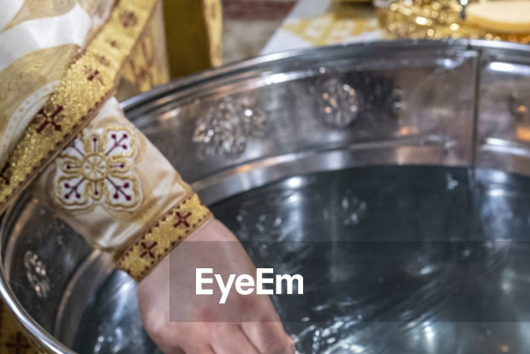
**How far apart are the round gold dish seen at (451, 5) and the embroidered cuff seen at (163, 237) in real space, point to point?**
99 centimeters.

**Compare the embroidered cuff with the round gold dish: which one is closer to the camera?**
The embroidered cuff.

